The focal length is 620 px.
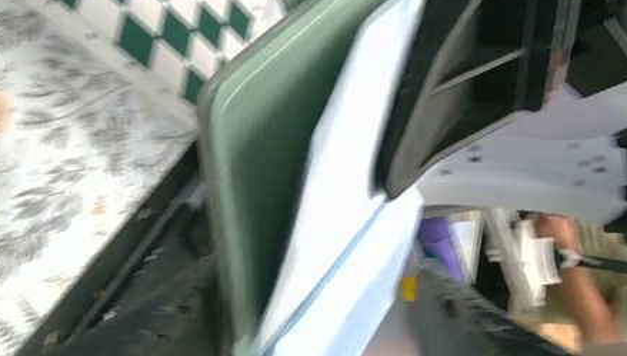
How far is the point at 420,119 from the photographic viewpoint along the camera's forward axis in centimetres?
17.9

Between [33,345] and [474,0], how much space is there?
0.317 m

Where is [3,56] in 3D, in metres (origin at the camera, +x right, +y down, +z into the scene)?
(-0.191, -0.075, 0.383)

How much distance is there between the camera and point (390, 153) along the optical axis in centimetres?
17.0

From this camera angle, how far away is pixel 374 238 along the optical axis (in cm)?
18.1

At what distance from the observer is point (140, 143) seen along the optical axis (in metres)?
0.470

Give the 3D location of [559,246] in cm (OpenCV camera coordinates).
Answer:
(60.0, 16.7, 148.0)

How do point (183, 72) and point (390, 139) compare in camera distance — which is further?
point (183, 72)

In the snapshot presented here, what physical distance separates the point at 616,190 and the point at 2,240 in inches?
17.32

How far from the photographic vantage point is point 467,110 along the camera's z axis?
0.215m

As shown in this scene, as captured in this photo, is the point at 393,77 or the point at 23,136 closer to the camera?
the point at 393,77

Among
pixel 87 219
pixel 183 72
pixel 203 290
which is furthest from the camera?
pixel 183 72

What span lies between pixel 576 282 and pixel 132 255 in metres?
1.351

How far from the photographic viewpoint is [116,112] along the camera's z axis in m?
0.455

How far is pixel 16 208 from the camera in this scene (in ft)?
1.209

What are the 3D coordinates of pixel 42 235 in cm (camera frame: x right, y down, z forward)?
(-16.7, 3.5, 38.0)

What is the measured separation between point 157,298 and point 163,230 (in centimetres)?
37.4

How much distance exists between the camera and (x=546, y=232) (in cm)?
152.5

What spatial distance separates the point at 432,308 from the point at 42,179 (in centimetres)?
33.4

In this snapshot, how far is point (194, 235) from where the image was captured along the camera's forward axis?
1.639ft

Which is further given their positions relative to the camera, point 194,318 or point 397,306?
point 397,306

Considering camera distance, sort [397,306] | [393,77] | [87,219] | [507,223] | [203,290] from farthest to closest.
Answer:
[507,223] → [397,306] → [87,219] → [393,77] → [203,290]

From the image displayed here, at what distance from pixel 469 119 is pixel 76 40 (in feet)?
1.055
